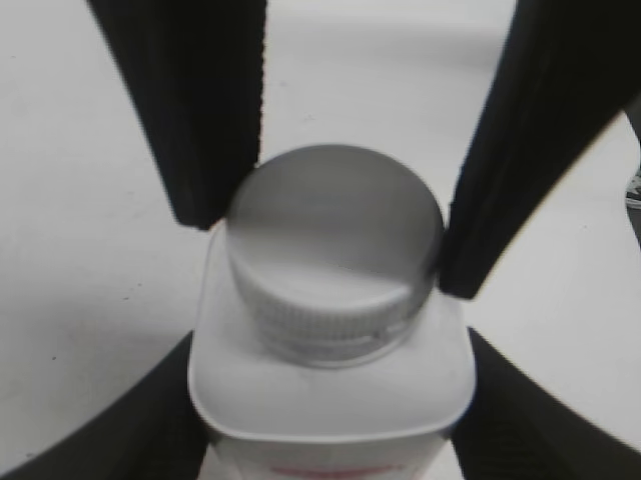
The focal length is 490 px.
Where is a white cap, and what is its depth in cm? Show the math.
Location: (335, 227)
Edge pixels: (308, 363), (350, 147)
Apparent size = √((350 - 308)² + (363 - 147)²) = 220 px
True size ≈ 3.9 cm
Depth = focal length · true size / apparent size = 490 · 3.9 / 220 = 8.7 cm
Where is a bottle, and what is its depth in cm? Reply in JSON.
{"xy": [333, 360], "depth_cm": 8.2}
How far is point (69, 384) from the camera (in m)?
0.17
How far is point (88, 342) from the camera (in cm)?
18.1
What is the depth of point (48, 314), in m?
0.19
